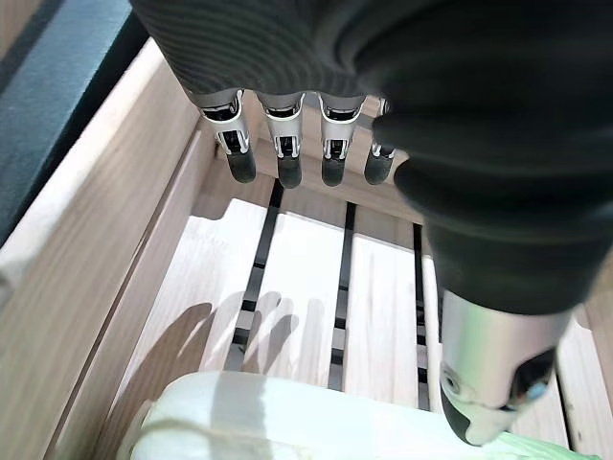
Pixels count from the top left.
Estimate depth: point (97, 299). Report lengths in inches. 5 inches
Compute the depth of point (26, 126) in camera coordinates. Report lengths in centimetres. 10 centimetres
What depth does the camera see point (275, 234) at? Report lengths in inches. 11 inches
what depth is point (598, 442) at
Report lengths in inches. 11 inches
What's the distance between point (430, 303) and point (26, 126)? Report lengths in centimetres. 31 centimetres
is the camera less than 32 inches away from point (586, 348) yes
